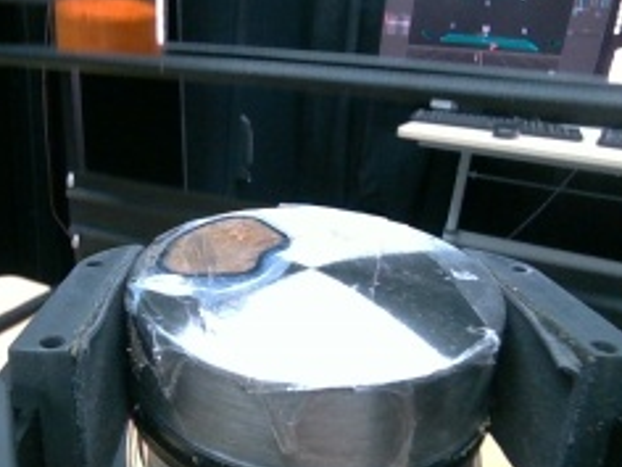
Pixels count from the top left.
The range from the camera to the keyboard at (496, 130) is 1.71 m.
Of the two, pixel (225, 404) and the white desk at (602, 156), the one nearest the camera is pixel (225, 404).
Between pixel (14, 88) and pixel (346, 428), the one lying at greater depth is pixel (14, 88).
